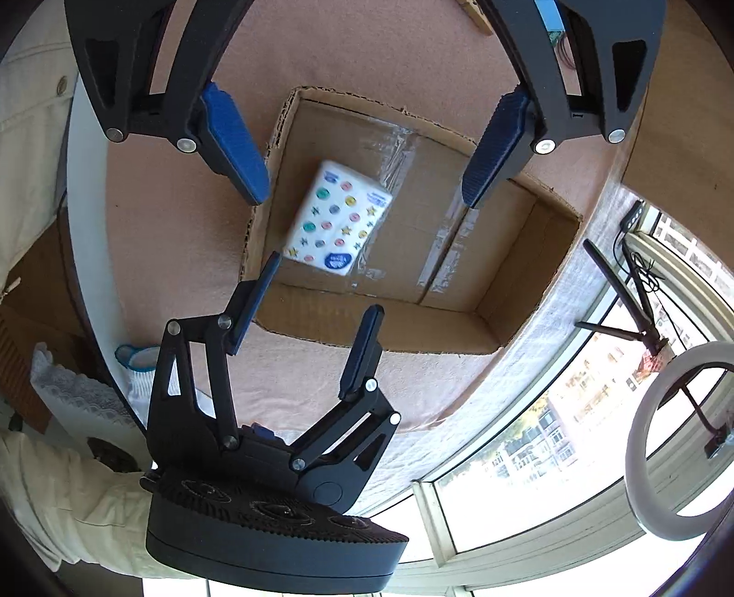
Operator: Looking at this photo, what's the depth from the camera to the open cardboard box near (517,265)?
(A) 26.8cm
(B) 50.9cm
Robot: A
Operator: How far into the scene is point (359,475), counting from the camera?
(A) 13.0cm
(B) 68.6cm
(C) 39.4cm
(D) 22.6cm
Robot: A
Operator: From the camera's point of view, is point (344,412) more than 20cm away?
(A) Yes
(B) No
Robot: B
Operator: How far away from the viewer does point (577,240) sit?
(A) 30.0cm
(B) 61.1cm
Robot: A
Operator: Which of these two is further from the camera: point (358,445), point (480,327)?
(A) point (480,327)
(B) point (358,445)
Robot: A
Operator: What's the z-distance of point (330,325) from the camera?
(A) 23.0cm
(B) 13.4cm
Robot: A
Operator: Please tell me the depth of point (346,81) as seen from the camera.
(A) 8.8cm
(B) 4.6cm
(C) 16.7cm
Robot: C
